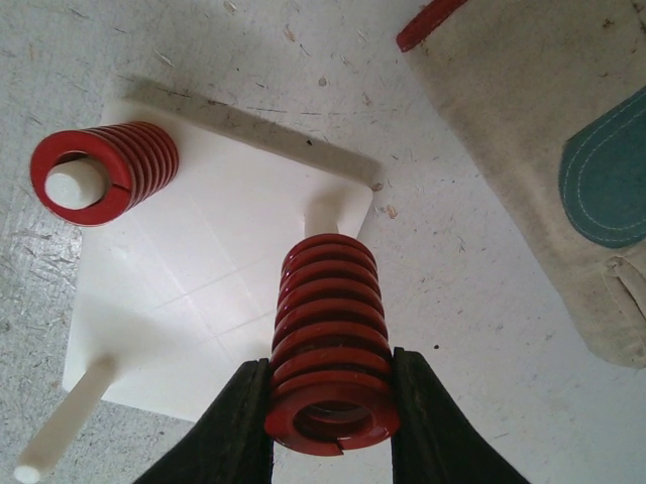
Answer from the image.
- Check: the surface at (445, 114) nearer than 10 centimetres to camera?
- No.
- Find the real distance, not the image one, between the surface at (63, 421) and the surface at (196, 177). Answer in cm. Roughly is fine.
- 12 centimetres.
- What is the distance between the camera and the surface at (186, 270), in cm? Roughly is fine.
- 19 centimetres.
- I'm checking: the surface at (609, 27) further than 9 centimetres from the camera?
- Yes.
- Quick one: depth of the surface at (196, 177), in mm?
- 178 millimetres.
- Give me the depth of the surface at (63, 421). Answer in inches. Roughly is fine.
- 7 inches.
